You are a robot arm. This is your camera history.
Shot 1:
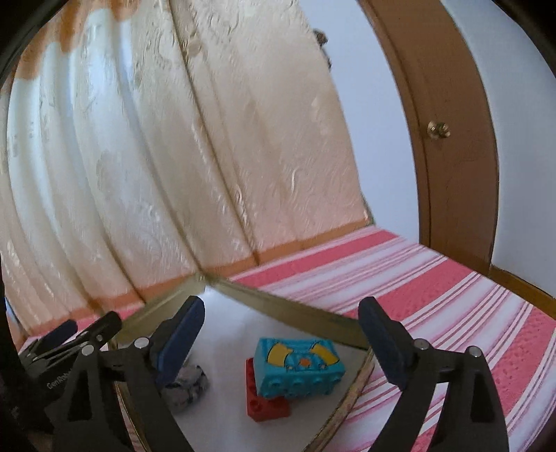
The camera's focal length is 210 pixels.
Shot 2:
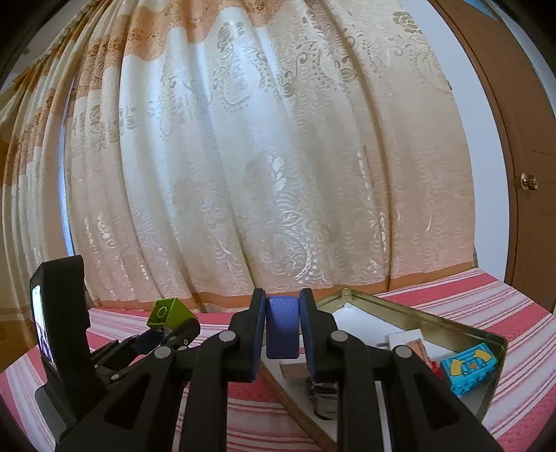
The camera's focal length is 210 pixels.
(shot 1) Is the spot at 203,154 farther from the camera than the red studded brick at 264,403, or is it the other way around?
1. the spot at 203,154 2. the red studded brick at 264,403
1. the spot at 203,154
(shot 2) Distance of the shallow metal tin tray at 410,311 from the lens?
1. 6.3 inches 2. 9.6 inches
2. 9.6 inches
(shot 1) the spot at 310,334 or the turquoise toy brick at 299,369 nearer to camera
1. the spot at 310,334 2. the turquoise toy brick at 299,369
2. the turquoise toy brick at 299,369
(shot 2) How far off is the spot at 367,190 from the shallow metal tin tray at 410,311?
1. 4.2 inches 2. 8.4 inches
2. 8.4 inches
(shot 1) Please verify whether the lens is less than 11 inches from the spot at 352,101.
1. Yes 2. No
2. No
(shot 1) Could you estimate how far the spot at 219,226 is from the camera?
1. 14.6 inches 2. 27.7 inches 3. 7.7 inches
1. 14.6 inches
